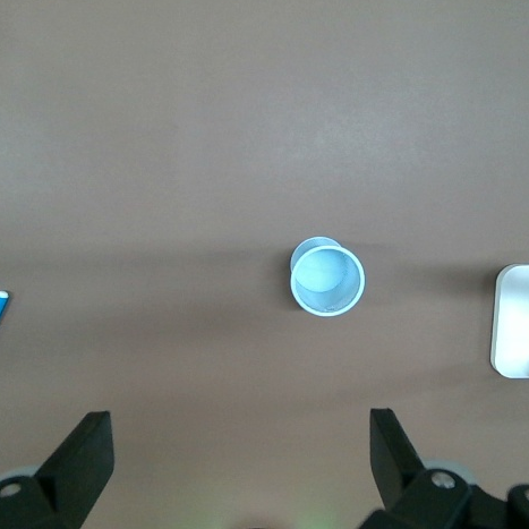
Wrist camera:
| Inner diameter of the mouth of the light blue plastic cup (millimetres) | 82 |
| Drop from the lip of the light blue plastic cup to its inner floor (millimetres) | 89 |
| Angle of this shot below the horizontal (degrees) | 80 |
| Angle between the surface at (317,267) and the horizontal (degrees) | 4 |
